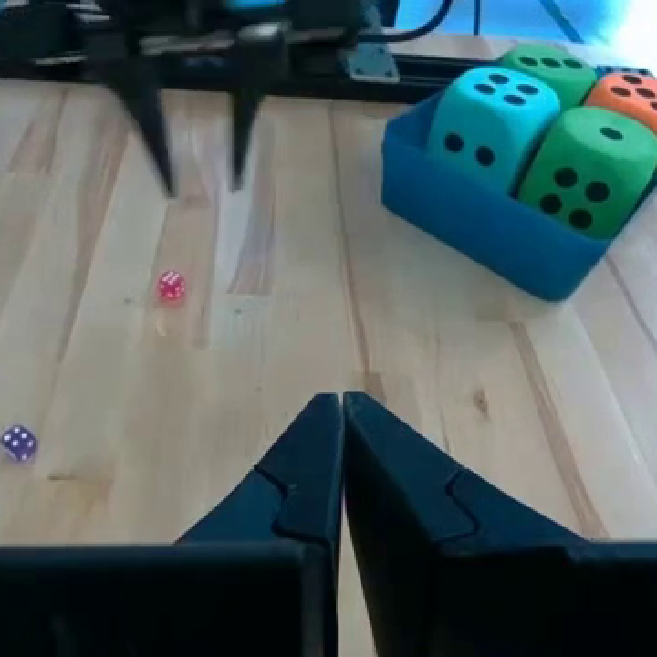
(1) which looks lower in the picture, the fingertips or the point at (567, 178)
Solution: The fingertips
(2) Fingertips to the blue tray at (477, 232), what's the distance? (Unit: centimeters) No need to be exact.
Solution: 37 centimetres
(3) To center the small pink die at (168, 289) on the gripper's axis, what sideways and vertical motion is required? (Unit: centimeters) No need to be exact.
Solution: Left 10 centimetres, then down 6 centimetres
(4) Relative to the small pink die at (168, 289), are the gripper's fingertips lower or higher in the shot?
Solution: Lower
